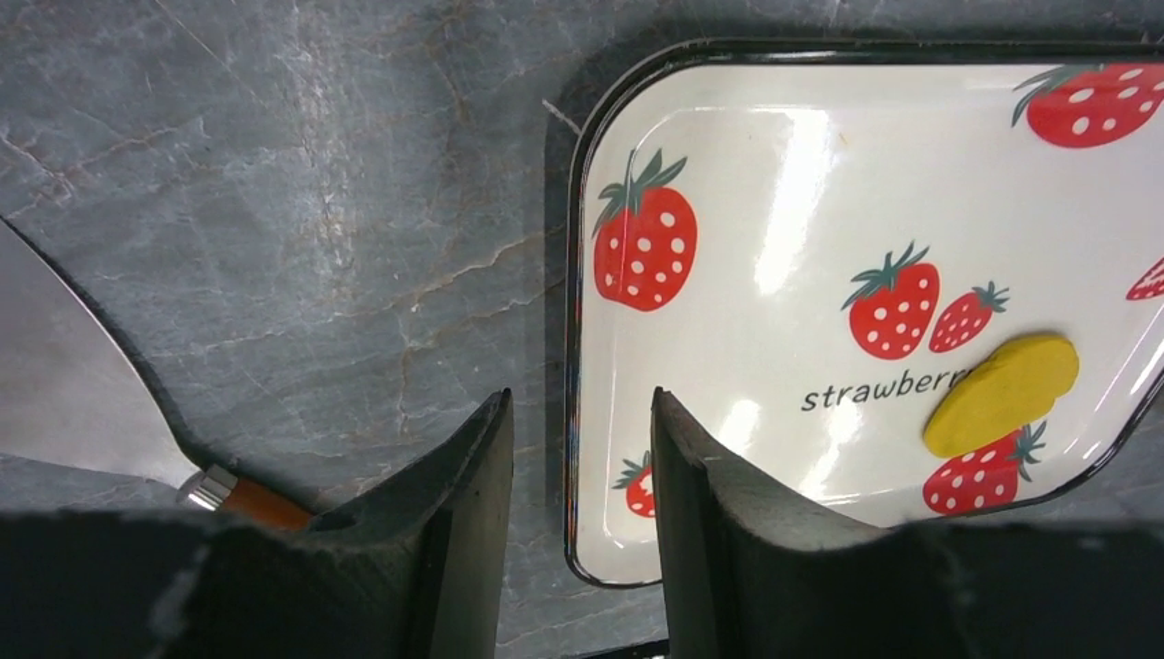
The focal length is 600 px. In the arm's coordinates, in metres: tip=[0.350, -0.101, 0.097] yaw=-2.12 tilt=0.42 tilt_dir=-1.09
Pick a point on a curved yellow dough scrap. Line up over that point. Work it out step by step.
Curved yellow dough scrap: at (999, 398)
Going straight down, the gripper lands at: (533, 268)
Offset right in the picture ≈ 0.248 m
Offset up in the picture ≈ -0.101 m
Picture right, in the arm's axes = (cos(yaw), sin(yaw)) = (cos(-2.12), sin(-2.12)) = (-0.522, -0.853)
Picture up, in the arm's axes = (-sin(yaw), cos(yaw)) = (0.853, -0.522)
Move = offset right * picture right + offset up * picture up = 0.248 * (-0.522, -0.853) + (-0.101) * (0.853, -0.522) = (-0.216, -0.159) m
New position = tip + move = (0.350, -0.101) + (-0.216, -0.159) = (0.134, -0.260) m
Length of the move = sqrt((-0.216)^2 + (-0.159)^2) = 0.268 m
Lined up already (within 0.02 m)? 0.268 >= 0.02, so no
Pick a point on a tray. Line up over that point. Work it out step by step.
Tray: at (794, 168)
Going straight down, the gripper lands at: (533, 268)
Offset right in the picture ≈ 0.100 m
Offset up in the picture ≈ 0.033 m
Picture right, in the arm's axes = (cos(yaw), sin(yaw)) = (cos(-2.12), sin(-2.12)) = (-0.522, -0.853)
Picture up, in the arm's axes = (-sin(yaw), cos(yaw)) = (0.853, -0.522)
Move = offset right * picture right + offset up * picture up = 0.100 * (-0.522, -0.853) + 0.033 * (0.853, -0.522) = (-0.024, -0.103) m
New position = tip + move = (0.350, -0.101) + (-0.024, -0.103) = (0.326, -0.204) m
Length of the move = sqrt((-0.024)^2 + (-0.103)^2) = 0.106 m
Lined up already (within 0.02 m)? 0.106 >= 0.02, so no
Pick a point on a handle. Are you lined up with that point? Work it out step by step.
Handle: at (216, 490)
Going straight down, the gripper lands at: (533, 268)
Offset right in the picture ≈ -0.127 m
Offset up in the picture ≈ -0.072 m
Picture right, in the arm's axes = (cos(yaw), sin(yaw)) = (cos(-2.12), sin(-2.12)) = (-0.522, -0.853)
Picture up, in the arm's axes = (-sin(yaw), cos(yaw)) = (0.853, -0.522)
Move = offset right * picture right + offset up * picture up = -0.127 * (-0.522, -0.853) + (-0.072) * (0.853, -0.522) = (0.005, 0.146) m
New position = tip + move = (0.350, -0.101) + (0.005, 0.146) = (0.355, 0.045) m
Length of the move = sqrt(0.005^2 + 0.146^2) = 0.146 m
Lined up (within 0.02 m)? 0.146 >= 0.02, so no
